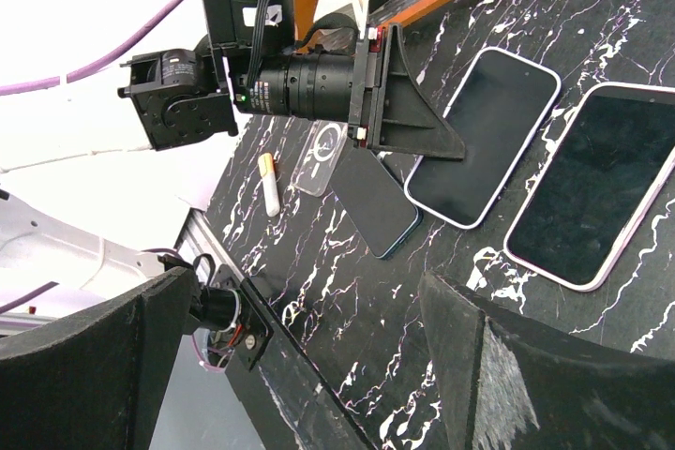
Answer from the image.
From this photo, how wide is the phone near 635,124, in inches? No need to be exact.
3 in
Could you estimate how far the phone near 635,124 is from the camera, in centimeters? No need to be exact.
28 cm
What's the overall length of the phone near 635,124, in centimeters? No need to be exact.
15 cm
